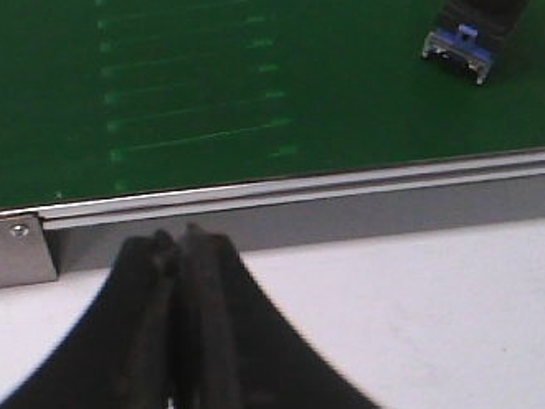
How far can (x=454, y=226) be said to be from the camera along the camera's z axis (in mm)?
418

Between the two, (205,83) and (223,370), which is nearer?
(223,370)

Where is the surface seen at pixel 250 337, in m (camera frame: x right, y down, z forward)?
(-0.002, 0.014, 0.088)

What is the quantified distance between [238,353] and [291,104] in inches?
11.06

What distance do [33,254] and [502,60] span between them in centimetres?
22.8

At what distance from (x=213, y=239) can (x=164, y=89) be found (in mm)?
253

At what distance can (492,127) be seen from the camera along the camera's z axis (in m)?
0.360

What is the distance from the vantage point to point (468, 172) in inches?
14.19

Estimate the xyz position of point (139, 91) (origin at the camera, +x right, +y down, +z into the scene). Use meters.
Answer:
(-0.059, -0.050, 0.356)

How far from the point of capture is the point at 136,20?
0.375 meters

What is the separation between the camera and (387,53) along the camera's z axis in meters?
0.375

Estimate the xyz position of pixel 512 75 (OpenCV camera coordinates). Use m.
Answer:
(0.106, -0.059, 0.374)

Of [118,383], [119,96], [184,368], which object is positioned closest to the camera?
[118,383]

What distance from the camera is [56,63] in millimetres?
359

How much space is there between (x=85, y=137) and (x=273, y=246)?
11.3 centimetres

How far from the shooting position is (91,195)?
33.0 centimetres

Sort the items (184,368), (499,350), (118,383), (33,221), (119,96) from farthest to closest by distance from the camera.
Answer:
(499,350), (119,96), (33,221), (184,368), (118,383)

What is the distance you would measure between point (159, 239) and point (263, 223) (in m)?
0.295

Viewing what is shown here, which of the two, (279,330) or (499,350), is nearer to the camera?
(279,330)

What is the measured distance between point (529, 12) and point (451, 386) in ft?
0.574

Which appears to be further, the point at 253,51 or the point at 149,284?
the point at 253,51

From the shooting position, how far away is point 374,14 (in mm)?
385

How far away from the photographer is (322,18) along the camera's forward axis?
1.255 ft
